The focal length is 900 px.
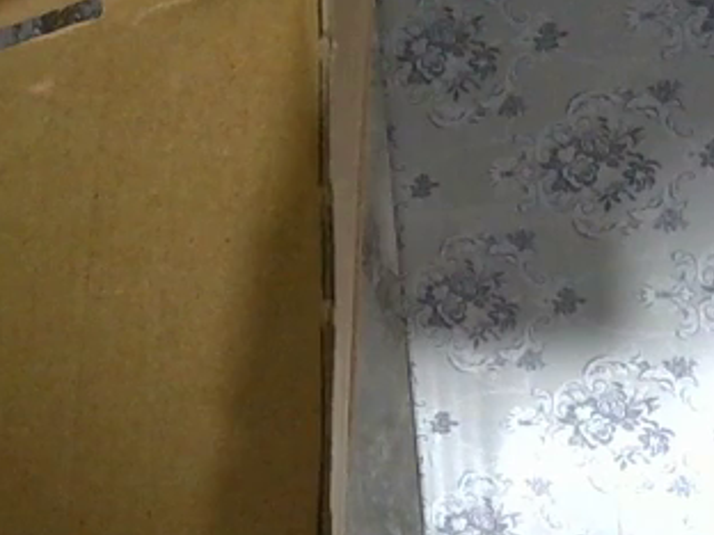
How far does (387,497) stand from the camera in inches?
16.29

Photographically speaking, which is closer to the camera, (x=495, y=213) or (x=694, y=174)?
(x=694, y=174)

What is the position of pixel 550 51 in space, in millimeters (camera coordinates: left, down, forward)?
(-84, -94, 401)

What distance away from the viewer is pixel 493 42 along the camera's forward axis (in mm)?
412

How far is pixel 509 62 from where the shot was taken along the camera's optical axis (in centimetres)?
40.9

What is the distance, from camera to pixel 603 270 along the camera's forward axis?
0.40 meters

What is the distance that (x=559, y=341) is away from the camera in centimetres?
41.1

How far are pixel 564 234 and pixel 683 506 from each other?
0.13 metres

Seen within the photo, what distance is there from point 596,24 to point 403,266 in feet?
0.46

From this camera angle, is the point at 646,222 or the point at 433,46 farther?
the point at 433,46

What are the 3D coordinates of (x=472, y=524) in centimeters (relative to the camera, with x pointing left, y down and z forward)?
(-5.7, 12.8, 43.9)

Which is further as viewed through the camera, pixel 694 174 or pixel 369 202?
pixel 369 202

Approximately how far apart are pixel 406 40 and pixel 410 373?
160 mm

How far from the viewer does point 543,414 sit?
418 mm

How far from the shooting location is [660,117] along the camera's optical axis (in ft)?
1.26

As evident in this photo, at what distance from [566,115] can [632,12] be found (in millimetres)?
49

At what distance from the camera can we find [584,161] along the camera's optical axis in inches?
15.70
